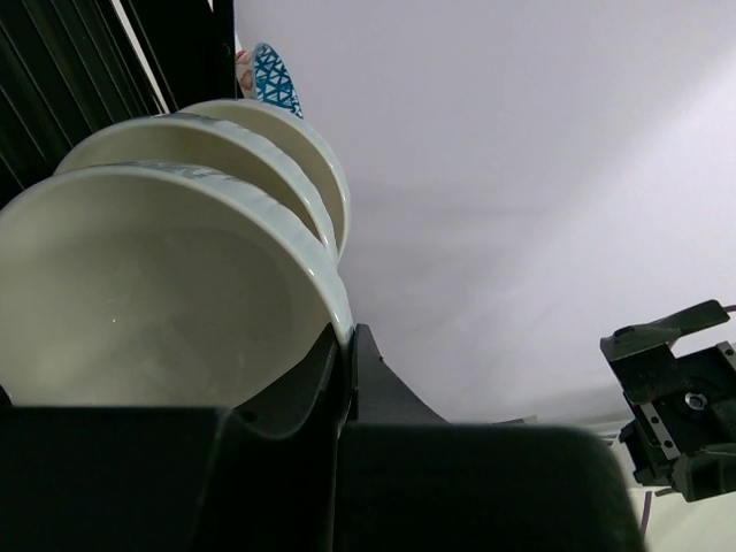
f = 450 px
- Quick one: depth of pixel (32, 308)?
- approximately 137 millimetres
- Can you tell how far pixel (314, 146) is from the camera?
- approximately 217 millimetres
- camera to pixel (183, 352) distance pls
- approximately 170 millimetres
